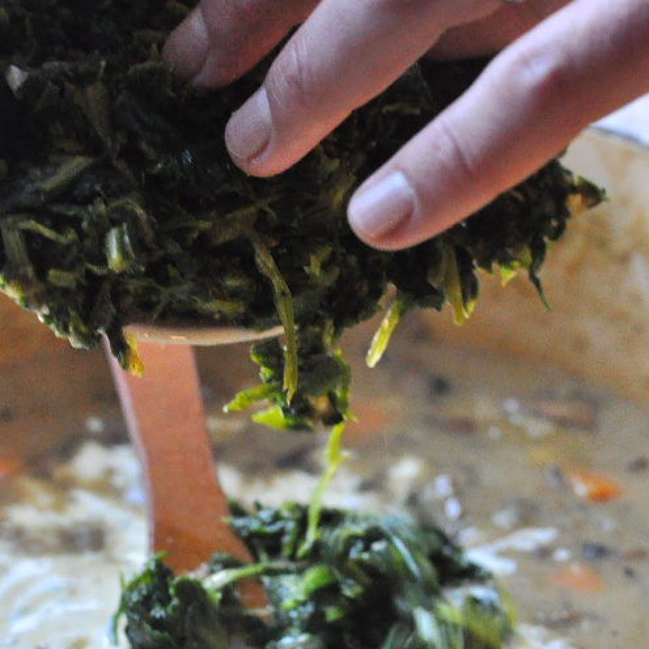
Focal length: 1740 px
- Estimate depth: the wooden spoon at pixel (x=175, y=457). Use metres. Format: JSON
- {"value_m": 0.407}
